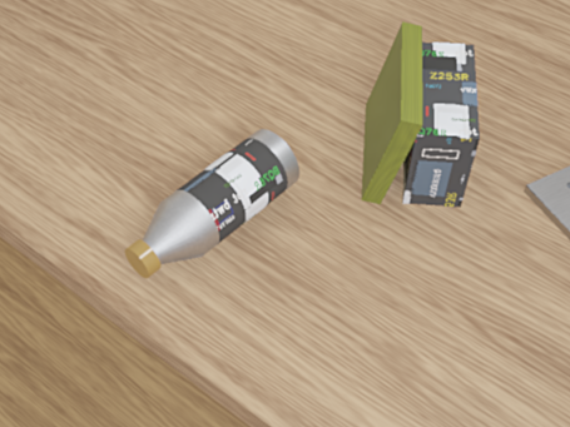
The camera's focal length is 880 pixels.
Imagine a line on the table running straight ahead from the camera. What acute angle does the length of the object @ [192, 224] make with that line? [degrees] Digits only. 42
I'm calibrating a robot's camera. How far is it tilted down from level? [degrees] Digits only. 51
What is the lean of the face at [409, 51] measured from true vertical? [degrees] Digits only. 79
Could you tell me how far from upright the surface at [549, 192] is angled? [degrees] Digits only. 90
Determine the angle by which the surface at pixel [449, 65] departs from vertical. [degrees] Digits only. 90
